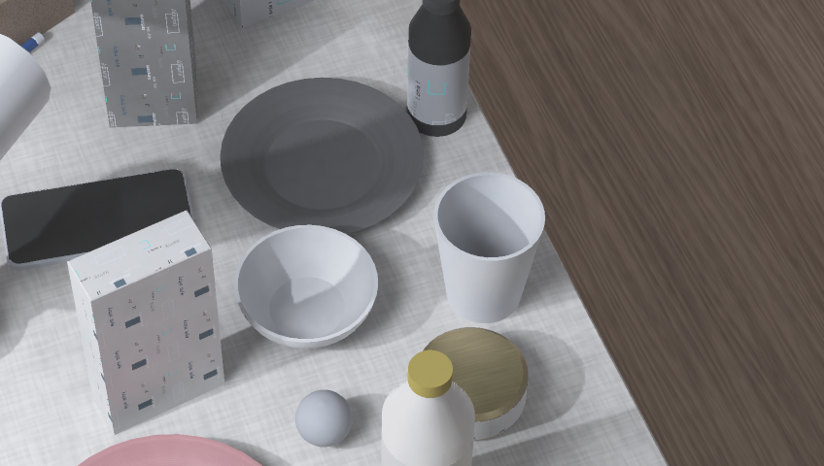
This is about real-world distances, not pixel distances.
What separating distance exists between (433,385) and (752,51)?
1.710m

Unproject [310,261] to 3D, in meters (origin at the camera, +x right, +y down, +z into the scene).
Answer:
(-0.081, 0.023, 1.740)

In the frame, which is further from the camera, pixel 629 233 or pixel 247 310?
pixel 629 233

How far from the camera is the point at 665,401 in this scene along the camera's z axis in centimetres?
271.8

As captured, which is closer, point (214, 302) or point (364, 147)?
point (214, 302)

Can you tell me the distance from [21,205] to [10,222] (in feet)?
0.063

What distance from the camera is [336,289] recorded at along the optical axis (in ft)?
5.687

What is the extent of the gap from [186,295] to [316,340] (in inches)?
5.33

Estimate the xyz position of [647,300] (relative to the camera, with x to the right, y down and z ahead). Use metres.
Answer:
(0.302, 0.086, 2.809)

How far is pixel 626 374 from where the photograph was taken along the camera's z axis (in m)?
2.741

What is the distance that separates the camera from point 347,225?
175.8 cm

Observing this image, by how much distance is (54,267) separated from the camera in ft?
5.732

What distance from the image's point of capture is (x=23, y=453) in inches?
64.73

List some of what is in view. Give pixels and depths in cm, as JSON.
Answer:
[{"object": "plate", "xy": [322, 155], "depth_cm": 181.5}, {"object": "phone", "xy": [86, 216], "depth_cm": 176.8}]

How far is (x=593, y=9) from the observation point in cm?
310.9

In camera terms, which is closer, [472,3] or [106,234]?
[106,234]

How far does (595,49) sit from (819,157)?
0.349 metres

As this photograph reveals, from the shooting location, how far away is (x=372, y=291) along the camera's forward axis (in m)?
1.696
